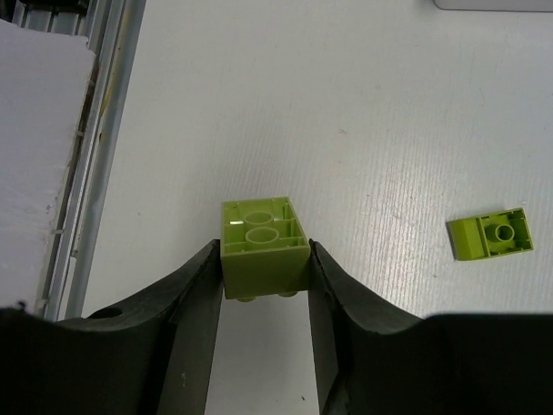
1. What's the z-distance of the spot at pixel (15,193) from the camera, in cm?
33.4
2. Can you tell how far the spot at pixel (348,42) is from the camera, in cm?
30.9
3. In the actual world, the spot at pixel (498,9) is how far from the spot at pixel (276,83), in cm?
19.4
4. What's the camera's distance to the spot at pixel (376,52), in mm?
305
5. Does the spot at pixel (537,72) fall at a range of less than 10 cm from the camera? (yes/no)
no
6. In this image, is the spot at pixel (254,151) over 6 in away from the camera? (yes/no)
yes
